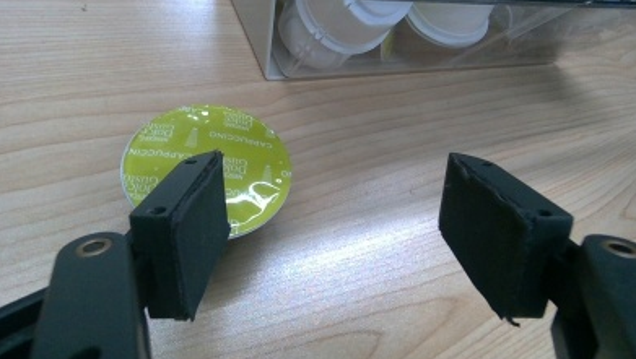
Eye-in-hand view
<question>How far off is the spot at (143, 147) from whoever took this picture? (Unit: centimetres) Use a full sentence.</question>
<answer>From the lens, the spot at (143, 147) is about 10.2 cm away.</answer>
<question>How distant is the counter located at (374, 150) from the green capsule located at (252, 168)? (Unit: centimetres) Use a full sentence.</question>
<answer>Going straight from the green capsule located at (252, 168) to the counter located at (374, 150) covers 9.5 cm.</answer>
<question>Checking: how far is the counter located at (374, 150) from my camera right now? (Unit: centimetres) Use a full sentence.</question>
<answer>The camera sees the counter located at (374, 150) at a depth of 18.8 cm.</answer>
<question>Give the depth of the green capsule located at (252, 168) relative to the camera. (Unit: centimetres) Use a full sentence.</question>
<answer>The scene depth at the green capsule located at (252, 168) is 10.8 cm.</answer>
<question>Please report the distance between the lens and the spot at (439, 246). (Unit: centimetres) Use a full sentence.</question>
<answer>The picture puts the spot at (439, 246) at a depth of 16.5 cm.</answer>
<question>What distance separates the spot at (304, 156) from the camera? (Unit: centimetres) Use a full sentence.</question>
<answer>From the lens, the spot at (304, 156) is about 17.3 cm away.</answer>
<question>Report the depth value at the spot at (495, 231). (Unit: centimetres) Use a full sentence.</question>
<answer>The distance between the lens and the spot at (495, 231) is 8.1 cm.</answer>
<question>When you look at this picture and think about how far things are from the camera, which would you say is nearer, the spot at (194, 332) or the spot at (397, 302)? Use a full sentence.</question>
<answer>Between the spot at (194, 332) and the spot at (397, 302), the one more in the foreground is the spot at (194, 332).</answer>
